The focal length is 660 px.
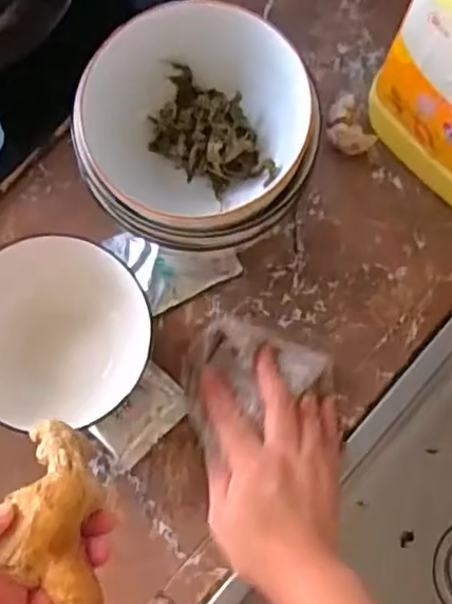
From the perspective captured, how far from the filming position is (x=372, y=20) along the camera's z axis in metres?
0.56

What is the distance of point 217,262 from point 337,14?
228 mm

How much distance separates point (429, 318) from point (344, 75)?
20.3 cm

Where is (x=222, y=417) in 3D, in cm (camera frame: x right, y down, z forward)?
(-0.2, 7.7, 43.6)

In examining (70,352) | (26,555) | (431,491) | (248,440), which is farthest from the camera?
(431,491)

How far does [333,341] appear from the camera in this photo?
1.606 feet

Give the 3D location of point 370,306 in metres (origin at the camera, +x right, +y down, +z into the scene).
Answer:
(0.108, 0.004, 0.497)

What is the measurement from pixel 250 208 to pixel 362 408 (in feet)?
0.55

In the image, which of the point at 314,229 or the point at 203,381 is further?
the point at 314,229

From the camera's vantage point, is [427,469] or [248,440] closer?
[248,440]

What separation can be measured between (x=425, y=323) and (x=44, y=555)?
0.32 m

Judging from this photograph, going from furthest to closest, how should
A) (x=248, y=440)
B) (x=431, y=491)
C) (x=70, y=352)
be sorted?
(x=431, y=491) → (x=70, y=352) → (x=248, y=440)

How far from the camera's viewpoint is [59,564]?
0.30m

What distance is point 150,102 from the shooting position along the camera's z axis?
1.519ft

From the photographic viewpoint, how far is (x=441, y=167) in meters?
0.48

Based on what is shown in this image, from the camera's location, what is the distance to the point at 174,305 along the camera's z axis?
0.49m

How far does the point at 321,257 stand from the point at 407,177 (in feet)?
0.31

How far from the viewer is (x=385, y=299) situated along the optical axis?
0.50 m

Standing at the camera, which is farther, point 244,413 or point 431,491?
point 431,491

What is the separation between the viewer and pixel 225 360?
1.540ft

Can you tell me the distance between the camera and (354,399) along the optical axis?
0.48 meters

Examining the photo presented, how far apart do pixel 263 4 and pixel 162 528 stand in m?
0.41

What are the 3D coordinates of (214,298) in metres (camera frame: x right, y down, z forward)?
(-0.008, -0.001, 0.496)
